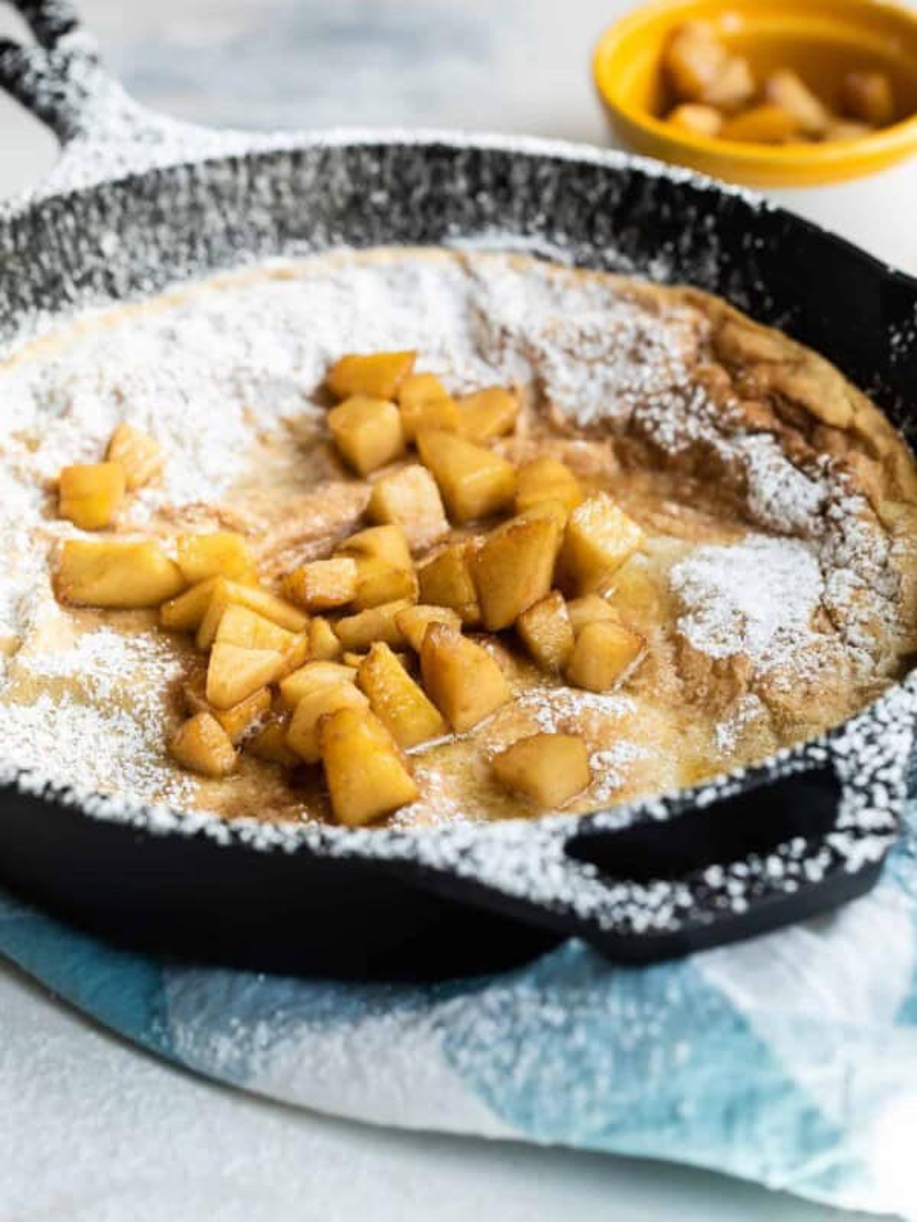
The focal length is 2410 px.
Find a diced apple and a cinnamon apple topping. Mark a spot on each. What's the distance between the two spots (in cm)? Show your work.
Diced apple: pixel (116, 575), depth ≈ 57.5 cm
Cinnamon apple topping: pixel (381, 599), depth ≈ 57.3 cm
Difference in the image plane ≈ 6.3 cm
Depth difference = 57.5 - 57.3 = 0.2 cm
Total distance = sqrt(difference in the image plane^2 + depth difference^2) = sqrt(6.3^2 + 0.2^2) = 6.3 cm
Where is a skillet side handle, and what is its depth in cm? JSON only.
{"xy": [691, 868], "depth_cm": 48.9}
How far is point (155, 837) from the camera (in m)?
0.47
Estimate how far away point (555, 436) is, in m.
0.64
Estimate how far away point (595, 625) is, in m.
0.56
